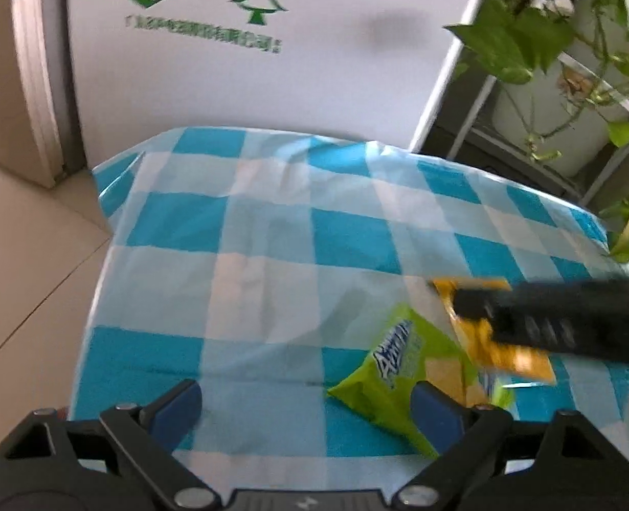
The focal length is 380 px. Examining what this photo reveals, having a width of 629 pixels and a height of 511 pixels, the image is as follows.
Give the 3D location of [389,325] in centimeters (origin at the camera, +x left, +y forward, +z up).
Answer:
(-4.1, 20.0, -3.7)

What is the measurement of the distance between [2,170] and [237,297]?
2.600 ft

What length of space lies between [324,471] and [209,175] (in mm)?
208

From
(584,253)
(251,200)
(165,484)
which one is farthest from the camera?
(584,253)

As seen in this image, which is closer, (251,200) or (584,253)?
(251,200)

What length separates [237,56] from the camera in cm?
35.8

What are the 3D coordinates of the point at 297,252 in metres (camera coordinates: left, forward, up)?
(0.010, 0.225, 0.002)

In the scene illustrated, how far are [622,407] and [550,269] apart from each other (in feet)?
0.446

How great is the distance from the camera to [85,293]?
482 millimetres

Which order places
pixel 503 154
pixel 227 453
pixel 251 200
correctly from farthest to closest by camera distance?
1. pixel 503 154
2. pixel 251 200
3. pixel 227 453

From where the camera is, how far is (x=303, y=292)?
0.204m

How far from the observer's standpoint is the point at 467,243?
0.910 feet

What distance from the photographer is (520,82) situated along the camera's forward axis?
22.9cm

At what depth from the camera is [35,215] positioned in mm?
552

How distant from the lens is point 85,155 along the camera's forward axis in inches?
23.37

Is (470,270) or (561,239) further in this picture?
(561,239)

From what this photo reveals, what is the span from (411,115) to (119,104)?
0.407 metres

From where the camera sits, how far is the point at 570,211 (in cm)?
39.7

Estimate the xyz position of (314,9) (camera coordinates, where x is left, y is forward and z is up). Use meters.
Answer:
(-0.001, 0.296, 0.226)

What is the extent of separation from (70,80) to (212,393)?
2.049 ft

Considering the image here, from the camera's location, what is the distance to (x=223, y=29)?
0.340 m

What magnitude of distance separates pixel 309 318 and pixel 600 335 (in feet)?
0.450
